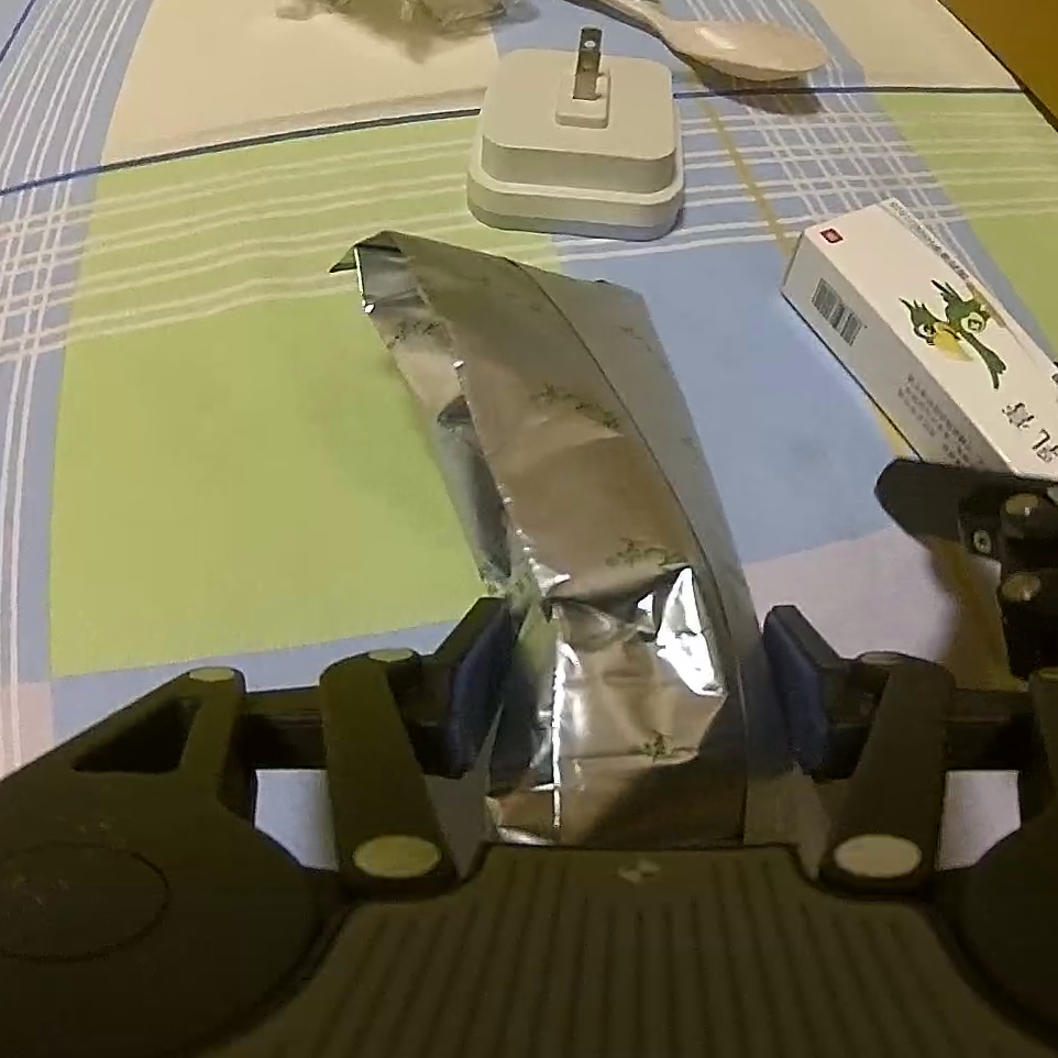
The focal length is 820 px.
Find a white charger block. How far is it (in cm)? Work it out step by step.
Pixel: (565, 163)
Edges: (477, 135), (681, 153)
Apparent size = √((681 − 477)² + (153 − 135)²) = 205 px
True size ≈ 5.8 cm
Depth = focal length × true size / apparent size = 820 × 5.8 / 205 = 23.2 cm
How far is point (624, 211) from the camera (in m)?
0.230
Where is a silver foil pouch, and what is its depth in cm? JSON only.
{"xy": [639, 729], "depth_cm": 10.6}
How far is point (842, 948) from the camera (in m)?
0.050
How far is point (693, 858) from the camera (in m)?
0.061
